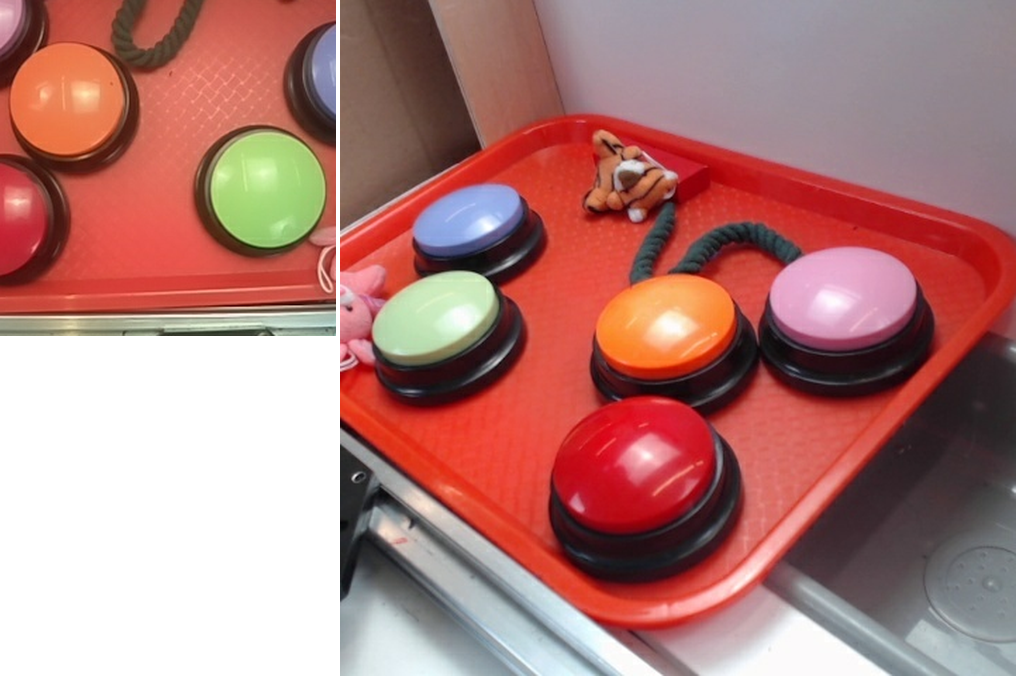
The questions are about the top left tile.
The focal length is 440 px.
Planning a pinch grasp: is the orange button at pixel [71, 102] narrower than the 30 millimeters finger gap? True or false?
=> False.
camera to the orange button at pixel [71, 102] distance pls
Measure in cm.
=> 27.3 centimeters.
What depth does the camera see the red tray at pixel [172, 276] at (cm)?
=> 29.4 centimeters.
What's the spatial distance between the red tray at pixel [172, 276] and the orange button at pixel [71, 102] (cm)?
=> 13.0 centimeters.
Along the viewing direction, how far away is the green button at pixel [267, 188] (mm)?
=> 269 millimeters.
